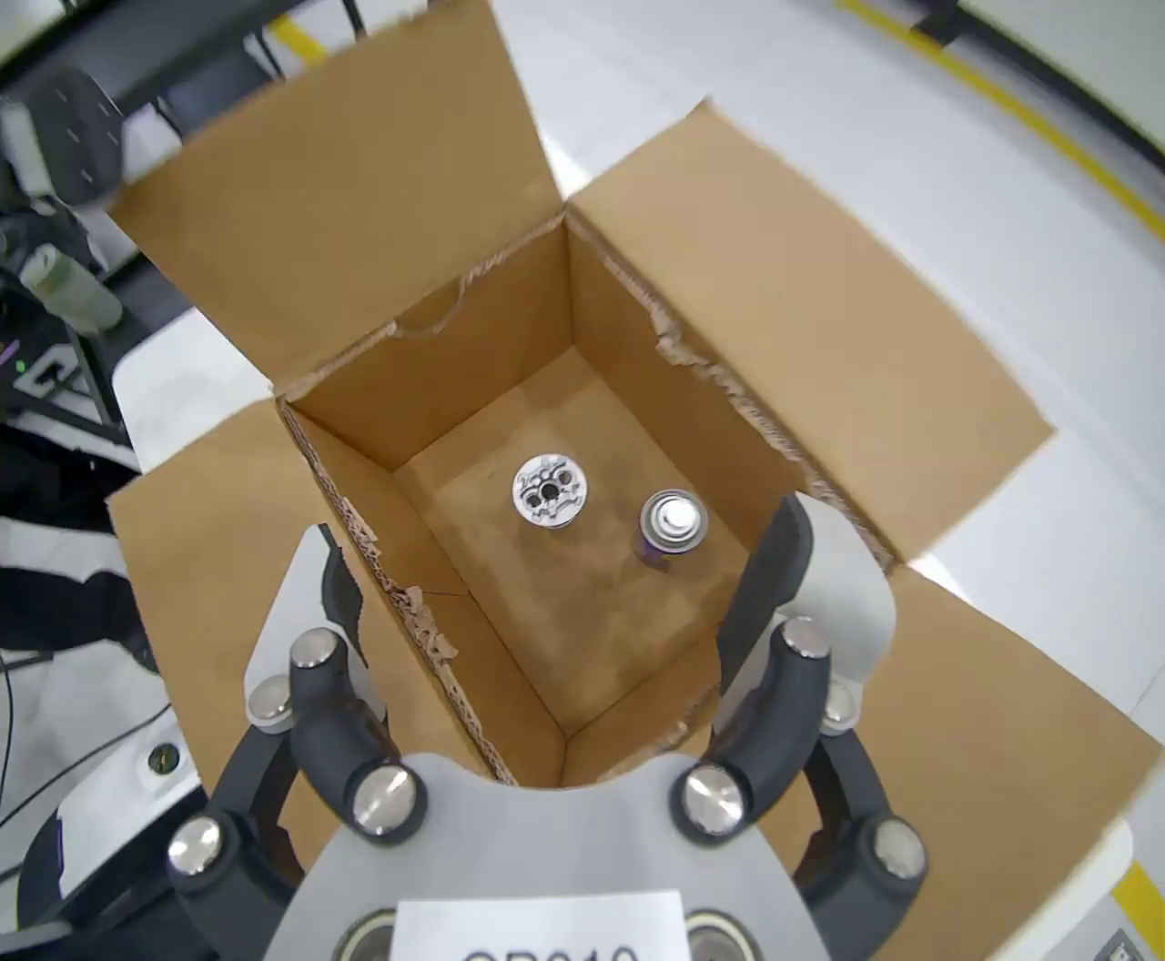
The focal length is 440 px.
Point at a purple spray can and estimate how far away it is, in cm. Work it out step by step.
Position in the image: (671, 520)
Endpoints: (639, 514), (698, 543)
Size in pixels = sqrt((698 - 639)**2 + (543 - 514)**2) = 66 px
Actual size ~ 4.2 cm
Depth = focal length * actual size / size in pixels = 440 * 4.2 / 66 = 28.0 cm
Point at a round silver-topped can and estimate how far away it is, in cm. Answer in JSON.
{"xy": [552, 489], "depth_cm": 34.9}
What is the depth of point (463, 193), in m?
0.281
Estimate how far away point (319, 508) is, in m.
0.248
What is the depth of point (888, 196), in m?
1.241
